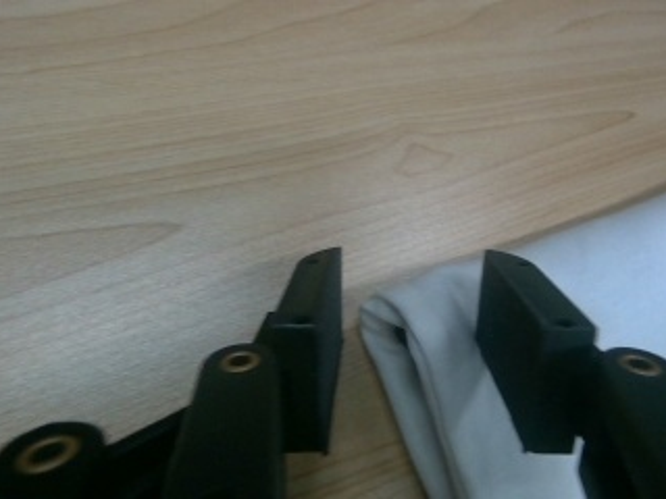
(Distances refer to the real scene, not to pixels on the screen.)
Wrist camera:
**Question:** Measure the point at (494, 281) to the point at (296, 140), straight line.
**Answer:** Roughly 2.9 in.

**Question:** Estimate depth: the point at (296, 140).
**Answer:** Estimated at 5.2 in.

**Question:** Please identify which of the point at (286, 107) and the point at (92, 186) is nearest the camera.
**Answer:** That would be the point at (92, 186).

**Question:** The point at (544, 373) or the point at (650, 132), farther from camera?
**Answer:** The point at (650, 132), by depth.

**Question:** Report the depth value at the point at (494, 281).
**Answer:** Roughly 3.3 in.

